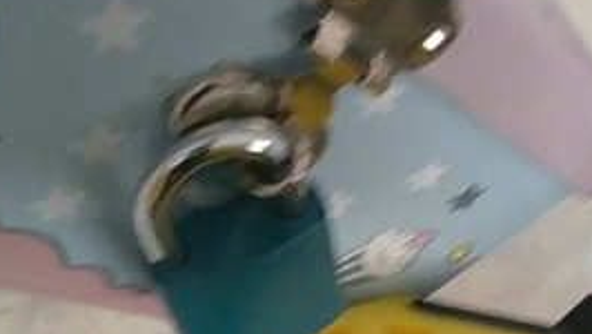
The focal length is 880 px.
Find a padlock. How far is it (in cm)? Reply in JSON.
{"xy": [243, 266], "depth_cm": 11.4}
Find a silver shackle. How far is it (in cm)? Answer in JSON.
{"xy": [259, 143], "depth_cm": 10.2}
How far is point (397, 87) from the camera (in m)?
0.11
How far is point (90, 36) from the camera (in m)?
0.09
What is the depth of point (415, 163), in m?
0.13
